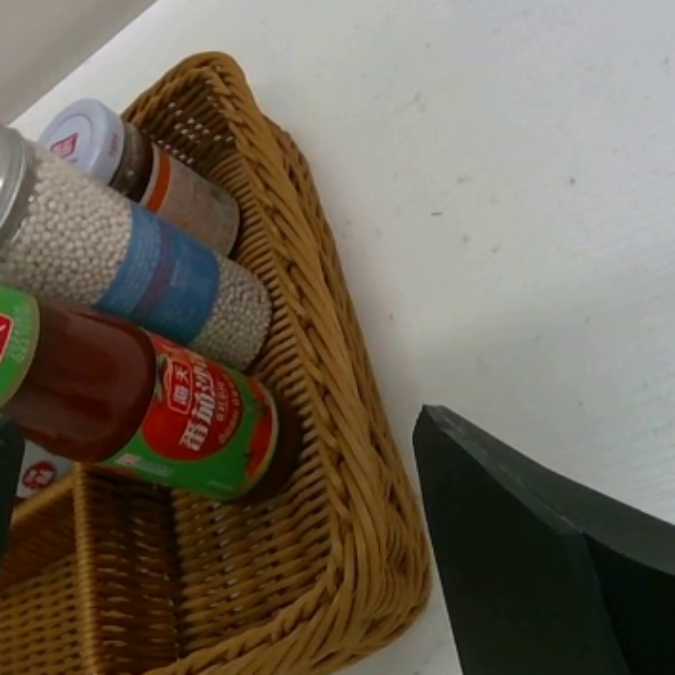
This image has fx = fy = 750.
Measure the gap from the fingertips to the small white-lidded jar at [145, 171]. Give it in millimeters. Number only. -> 211
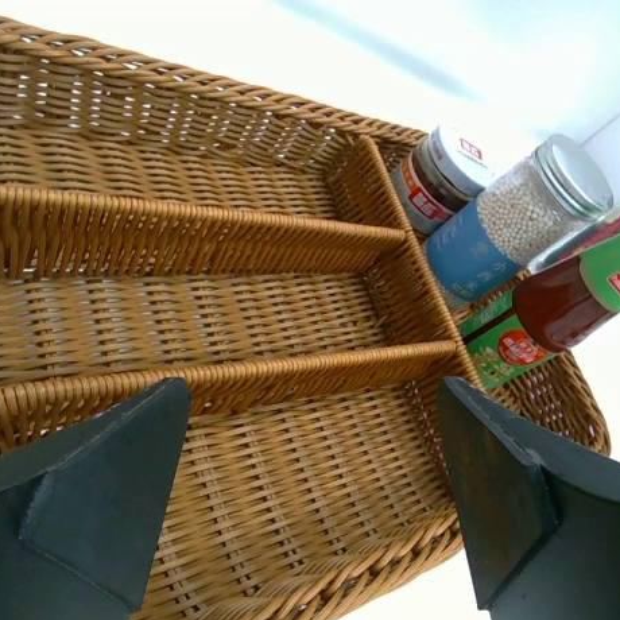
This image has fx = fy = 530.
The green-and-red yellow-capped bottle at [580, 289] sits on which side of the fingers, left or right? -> right
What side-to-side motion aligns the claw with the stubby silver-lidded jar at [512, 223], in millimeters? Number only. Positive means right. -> 121
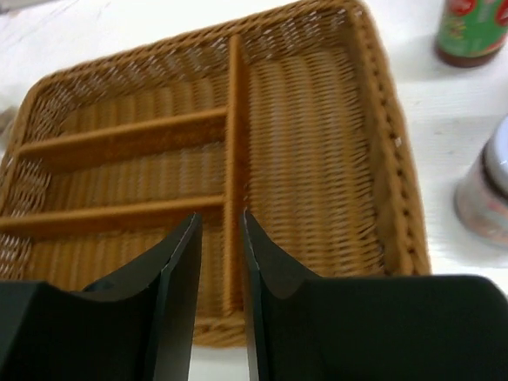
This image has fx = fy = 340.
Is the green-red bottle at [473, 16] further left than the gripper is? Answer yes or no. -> No.
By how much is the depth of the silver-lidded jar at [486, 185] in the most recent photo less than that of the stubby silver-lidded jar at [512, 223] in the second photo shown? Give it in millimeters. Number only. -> 126
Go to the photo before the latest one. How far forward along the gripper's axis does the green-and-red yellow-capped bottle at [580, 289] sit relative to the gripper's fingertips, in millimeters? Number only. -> 126
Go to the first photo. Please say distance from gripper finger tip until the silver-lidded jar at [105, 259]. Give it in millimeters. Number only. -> 144
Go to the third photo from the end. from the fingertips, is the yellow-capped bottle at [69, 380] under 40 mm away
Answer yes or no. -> No.
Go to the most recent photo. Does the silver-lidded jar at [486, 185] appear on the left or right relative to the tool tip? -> right
